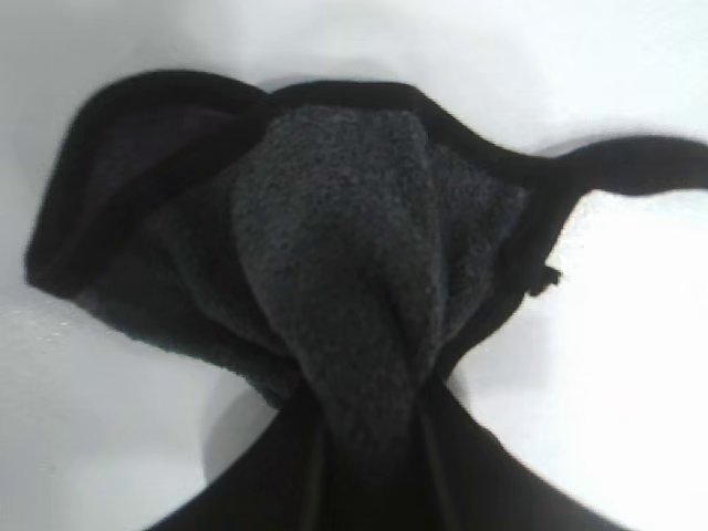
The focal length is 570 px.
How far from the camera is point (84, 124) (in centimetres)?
12.2

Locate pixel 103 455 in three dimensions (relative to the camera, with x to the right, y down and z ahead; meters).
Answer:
(-0.060, 0.048, 0.136)

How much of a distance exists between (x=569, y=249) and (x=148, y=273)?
3.65 inches

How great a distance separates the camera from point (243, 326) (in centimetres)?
11.8

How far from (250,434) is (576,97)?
0.10 m

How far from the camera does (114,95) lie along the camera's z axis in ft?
0.40

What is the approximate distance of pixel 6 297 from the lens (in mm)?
132

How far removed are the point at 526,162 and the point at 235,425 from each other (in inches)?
3.51

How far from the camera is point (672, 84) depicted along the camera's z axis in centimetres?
12.2

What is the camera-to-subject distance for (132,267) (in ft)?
0.40

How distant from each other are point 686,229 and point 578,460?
0.192ft

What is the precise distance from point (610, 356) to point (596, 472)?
0.03m

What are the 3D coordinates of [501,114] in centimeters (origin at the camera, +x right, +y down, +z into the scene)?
(3.1, -3.0, 12.3)

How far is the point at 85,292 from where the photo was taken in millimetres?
125

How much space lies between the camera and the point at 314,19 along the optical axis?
0.12 m

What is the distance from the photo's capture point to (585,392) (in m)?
0.13

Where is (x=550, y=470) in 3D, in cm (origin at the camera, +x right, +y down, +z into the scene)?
(4.6, 5.1, 13.5)
